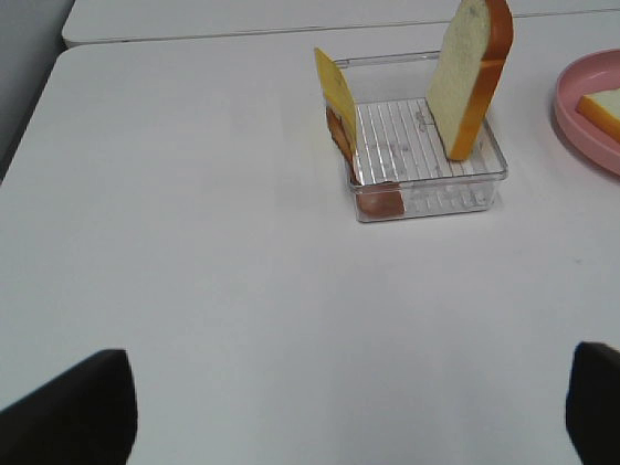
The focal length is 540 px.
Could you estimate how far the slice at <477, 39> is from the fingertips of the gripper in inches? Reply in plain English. About 16.3 in.
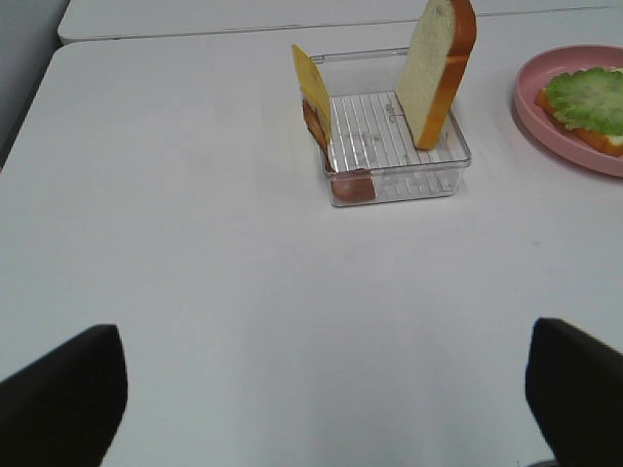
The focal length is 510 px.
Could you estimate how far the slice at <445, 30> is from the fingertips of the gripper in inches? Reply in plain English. About 16.3 in.
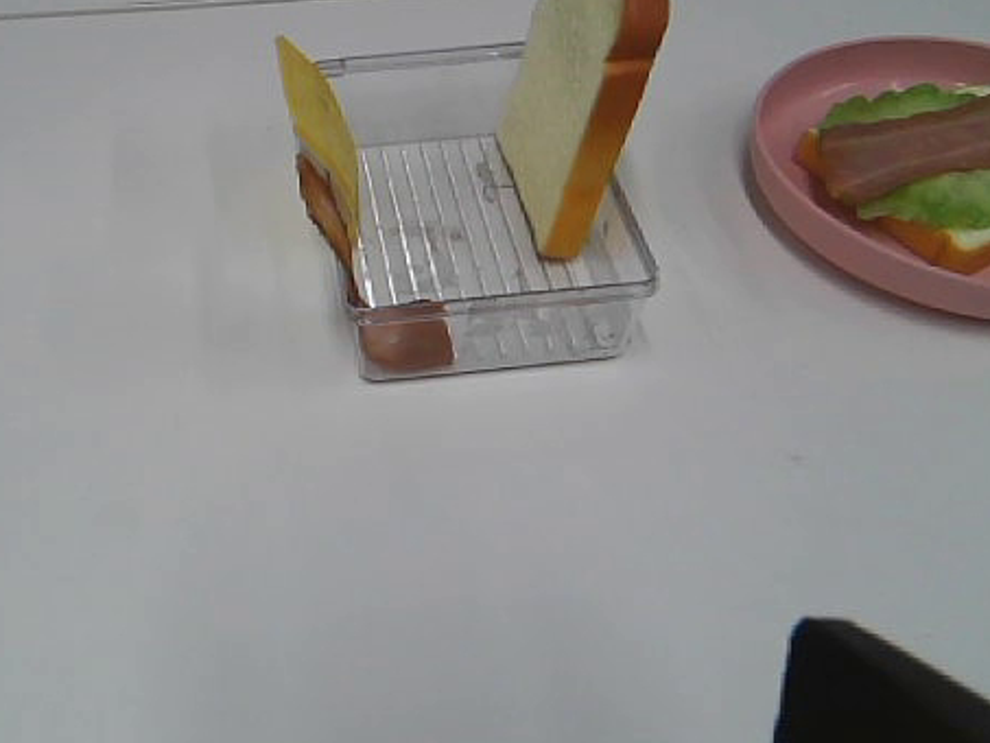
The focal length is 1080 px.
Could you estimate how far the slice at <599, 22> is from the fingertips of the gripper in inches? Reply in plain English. About 16.2 in.
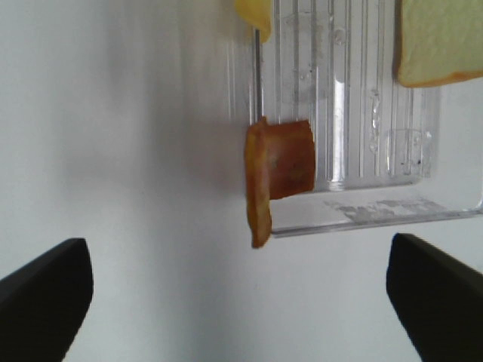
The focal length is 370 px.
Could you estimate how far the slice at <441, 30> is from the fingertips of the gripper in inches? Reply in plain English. About 6.5 in.
